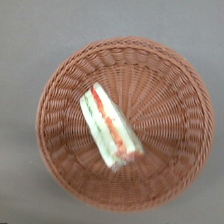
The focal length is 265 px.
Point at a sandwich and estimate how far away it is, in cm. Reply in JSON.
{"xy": [109, 126], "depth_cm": 39.5}
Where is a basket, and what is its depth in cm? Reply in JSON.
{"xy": [174, 112], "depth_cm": 46.5}
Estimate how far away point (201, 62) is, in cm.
45.9
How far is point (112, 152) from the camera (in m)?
0.37
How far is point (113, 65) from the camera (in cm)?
45.5
